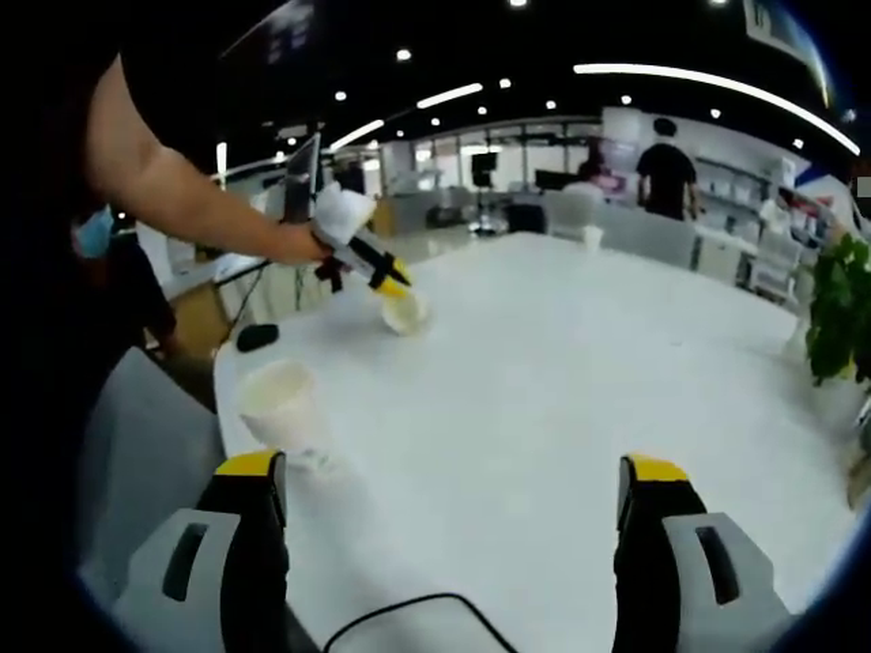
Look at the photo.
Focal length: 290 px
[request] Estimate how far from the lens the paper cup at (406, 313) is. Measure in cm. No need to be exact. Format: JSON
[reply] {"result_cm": 47}
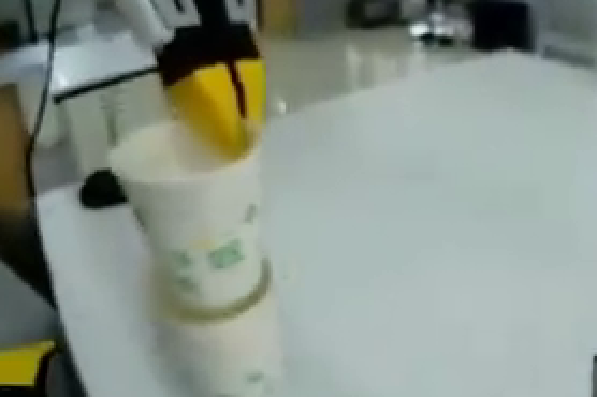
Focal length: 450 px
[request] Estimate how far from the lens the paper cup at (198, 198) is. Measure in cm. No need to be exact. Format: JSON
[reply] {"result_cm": 19}
